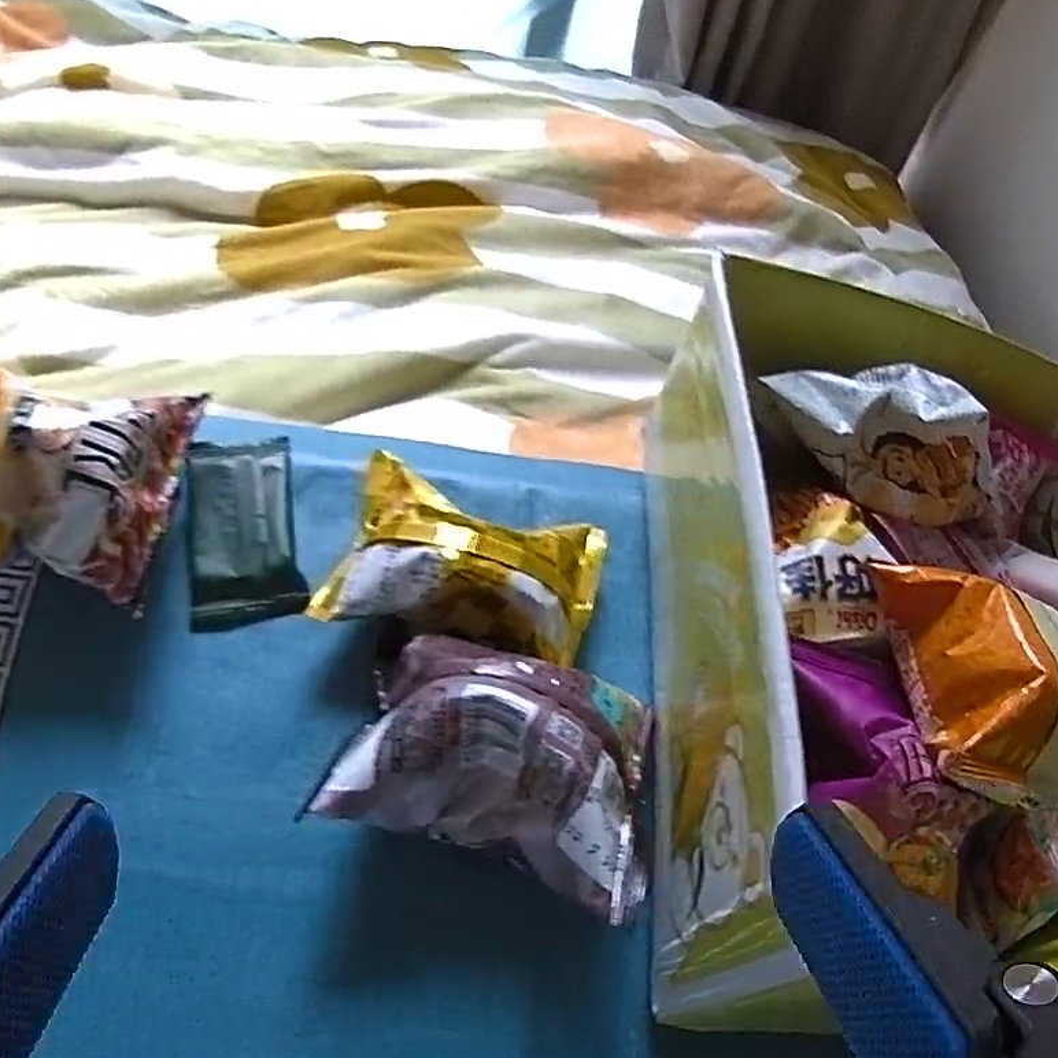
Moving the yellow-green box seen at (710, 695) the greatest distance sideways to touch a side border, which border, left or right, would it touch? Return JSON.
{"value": "left"}
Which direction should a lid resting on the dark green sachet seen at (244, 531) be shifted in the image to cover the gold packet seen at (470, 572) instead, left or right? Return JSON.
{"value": "right"}
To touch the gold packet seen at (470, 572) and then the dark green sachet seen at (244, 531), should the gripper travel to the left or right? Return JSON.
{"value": "left"}
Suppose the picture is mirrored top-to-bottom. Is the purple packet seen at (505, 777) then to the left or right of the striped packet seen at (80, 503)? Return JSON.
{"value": "right"}
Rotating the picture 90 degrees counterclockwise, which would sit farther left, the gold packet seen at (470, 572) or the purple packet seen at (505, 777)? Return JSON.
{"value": "the gold packet"}
